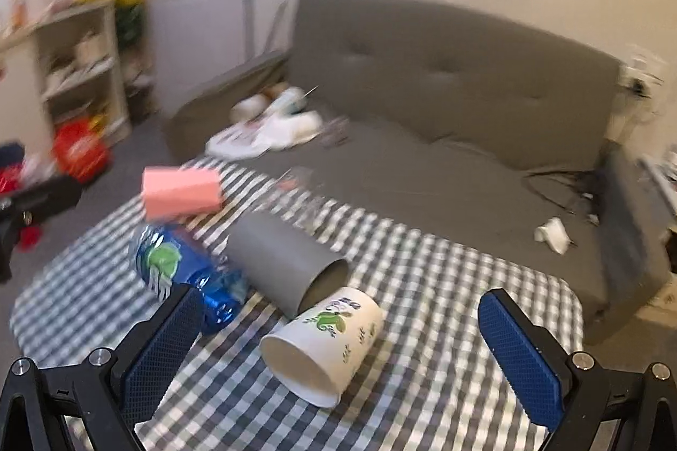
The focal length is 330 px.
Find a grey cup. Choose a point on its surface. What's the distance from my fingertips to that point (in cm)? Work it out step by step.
Where the fingertips would meet: at (345, 284), depth ~ 12.9 cm
Grey cup: at (293, 271), depth ~ 25.4 cm
Forward = object depth - fingertip depth = 25.4 - 12.9 = 12.5 cm
Right of the fingertips ~ -3.9 cm
Down from the fingertips ~ 2.6 cm
Distance = sqrt(forward**2 + right**2 + down**2) = sqrt(12.5**2 + (-3.9)**2 + 2.6**2) = 13.3 cm
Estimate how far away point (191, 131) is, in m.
0.906
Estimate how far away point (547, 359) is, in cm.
6.3
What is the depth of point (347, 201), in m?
0.765
